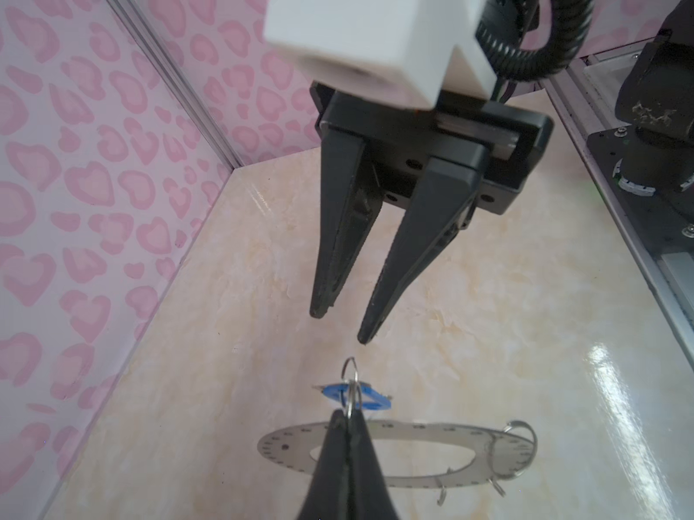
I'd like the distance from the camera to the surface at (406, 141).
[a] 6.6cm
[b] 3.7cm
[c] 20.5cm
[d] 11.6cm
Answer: d
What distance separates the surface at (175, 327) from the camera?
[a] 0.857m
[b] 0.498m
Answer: b
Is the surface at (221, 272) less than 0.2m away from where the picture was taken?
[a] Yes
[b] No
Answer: b
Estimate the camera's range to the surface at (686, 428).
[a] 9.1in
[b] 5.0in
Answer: a
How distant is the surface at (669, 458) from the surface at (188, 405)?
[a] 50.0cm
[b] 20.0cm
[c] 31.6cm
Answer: a
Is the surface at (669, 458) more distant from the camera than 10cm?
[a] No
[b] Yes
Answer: b
